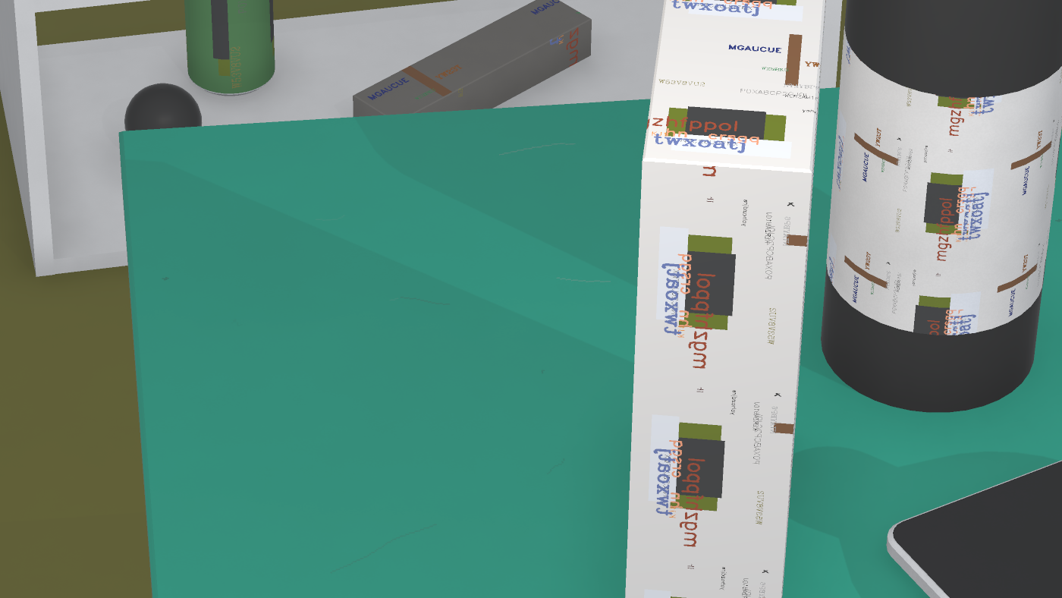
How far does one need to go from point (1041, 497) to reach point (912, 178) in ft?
0.44

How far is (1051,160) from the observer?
5.017 ft

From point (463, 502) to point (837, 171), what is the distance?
19.8cm

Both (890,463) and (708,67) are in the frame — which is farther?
(890,463)

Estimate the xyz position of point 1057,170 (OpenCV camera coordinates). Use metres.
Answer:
(0.230, -0.056, 1.711)

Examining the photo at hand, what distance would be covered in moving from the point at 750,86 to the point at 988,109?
0.794 feet

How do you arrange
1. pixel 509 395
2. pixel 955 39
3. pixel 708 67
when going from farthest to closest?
pixel 509 395
pixel 955 39
pixel 708 67

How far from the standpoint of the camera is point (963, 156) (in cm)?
150.0

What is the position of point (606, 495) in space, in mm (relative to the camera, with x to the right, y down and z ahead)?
(30, 77, 1535)

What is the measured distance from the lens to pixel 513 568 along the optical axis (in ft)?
4.92

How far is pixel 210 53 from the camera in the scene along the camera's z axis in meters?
2.92

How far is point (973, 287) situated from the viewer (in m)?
1.54

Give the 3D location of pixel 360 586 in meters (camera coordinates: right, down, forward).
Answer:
(-0.065, 0.110, 1.491)

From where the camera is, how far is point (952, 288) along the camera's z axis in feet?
5.05

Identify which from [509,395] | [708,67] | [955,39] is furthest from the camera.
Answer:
[509,395]

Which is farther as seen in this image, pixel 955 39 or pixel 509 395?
pixel 509 395

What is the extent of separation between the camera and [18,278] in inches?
109.84

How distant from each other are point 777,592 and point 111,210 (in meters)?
1.55

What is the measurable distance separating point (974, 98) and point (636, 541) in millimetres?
255

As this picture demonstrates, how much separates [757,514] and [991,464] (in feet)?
0.84

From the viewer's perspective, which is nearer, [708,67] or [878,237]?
[708,67]

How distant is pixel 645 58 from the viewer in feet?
9.83

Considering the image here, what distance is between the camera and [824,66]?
282.9 centimetres
